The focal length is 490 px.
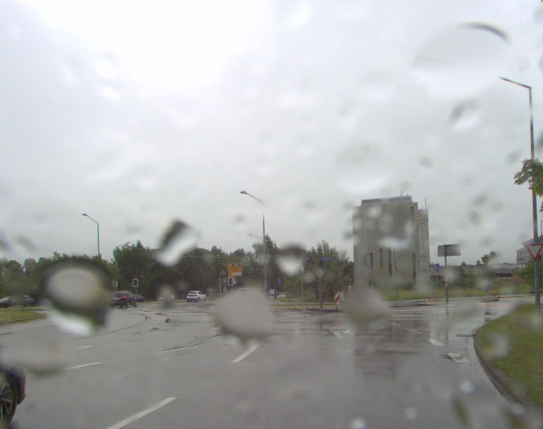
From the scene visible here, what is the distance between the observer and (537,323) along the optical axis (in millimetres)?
15791

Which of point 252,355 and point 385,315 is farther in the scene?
point 385,315

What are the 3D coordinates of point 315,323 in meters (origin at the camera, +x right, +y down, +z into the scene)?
(2.59, 6.29, 27.77)

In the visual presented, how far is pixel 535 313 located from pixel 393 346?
12297 mm

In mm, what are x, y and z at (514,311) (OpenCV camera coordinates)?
(10673, 4245, 20747)

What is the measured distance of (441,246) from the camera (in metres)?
35.4

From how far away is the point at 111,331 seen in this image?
16.1 metres

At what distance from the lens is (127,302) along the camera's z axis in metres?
50.1

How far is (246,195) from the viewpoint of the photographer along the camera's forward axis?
149 ft

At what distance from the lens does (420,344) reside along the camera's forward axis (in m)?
11.2

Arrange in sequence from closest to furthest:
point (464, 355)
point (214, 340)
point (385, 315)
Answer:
point (464, 355)
point (214, 340)
point (385, 315)

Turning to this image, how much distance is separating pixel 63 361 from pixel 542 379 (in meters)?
8.19

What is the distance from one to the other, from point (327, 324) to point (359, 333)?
189 centimetres

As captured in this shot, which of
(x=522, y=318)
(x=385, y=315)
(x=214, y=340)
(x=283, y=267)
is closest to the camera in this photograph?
(x=214, y=340)

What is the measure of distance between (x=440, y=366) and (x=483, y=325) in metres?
7.31

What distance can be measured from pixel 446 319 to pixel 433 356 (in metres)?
27.1

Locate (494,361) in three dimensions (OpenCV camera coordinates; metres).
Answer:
(3.81, 2.49, 8.00)

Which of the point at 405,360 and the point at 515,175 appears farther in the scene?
the point at 515,175

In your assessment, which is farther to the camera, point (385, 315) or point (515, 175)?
point (385, 315)

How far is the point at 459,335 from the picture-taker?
13.6 meters

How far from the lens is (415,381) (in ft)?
22.9

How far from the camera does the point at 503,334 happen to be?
1219 centimetres

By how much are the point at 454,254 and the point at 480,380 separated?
29555 mm
